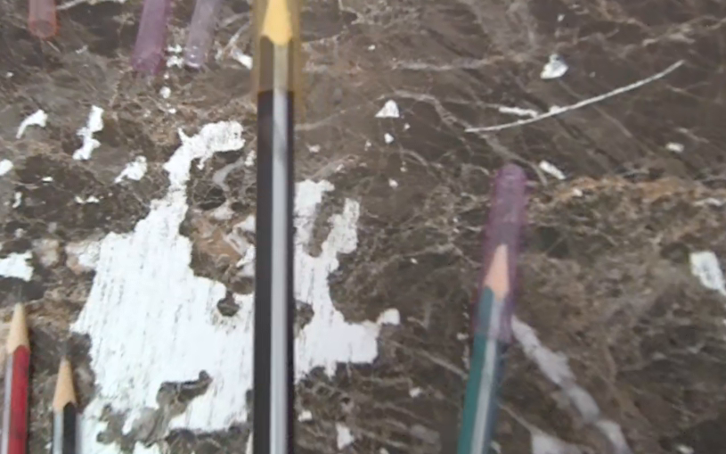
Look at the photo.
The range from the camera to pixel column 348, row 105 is 19.7 centimeters.
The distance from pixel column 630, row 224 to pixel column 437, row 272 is 5.4 centimeters.
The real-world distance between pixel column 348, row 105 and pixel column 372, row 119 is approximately 0.9 centimeters.
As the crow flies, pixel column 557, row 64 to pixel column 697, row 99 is 3.9 centimeters.
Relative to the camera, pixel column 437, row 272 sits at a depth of 18.0 centimeters.
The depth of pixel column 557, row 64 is 19.8 centimeters.
